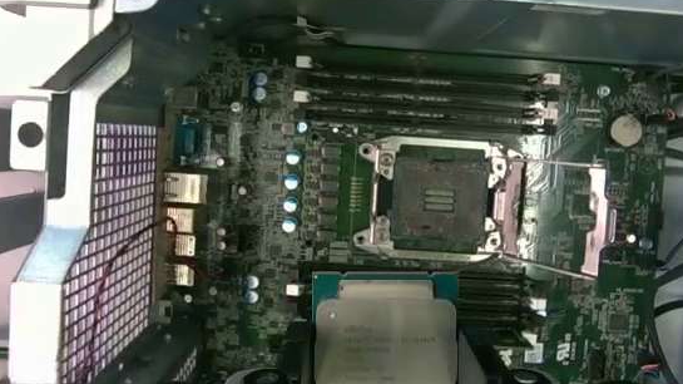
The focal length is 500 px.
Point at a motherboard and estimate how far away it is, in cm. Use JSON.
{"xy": [247, 211], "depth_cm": 31.2}
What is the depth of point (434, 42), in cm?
28.3
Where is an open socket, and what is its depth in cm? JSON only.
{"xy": [439, 197], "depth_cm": 31.0}
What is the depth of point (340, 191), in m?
0.312
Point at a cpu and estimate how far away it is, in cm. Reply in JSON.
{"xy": [382, 357], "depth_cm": 15.1}
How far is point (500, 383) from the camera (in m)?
0.112
